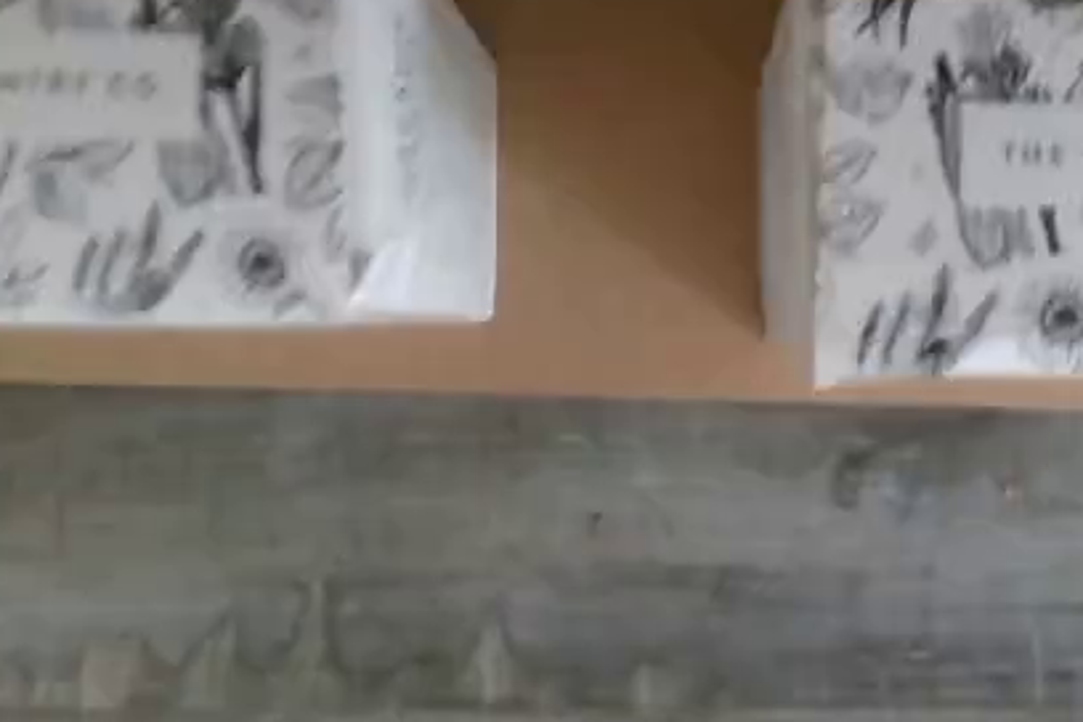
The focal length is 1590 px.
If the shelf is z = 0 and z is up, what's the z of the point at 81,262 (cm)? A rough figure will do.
18 centimetres
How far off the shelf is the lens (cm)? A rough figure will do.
41 centimetres
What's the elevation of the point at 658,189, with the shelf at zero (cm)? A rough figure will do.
0 centimetres
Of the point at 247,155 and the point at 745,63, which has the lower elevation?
the point at 745,63
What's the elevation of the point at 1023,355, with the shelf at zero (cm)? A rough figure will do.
19 centimetres
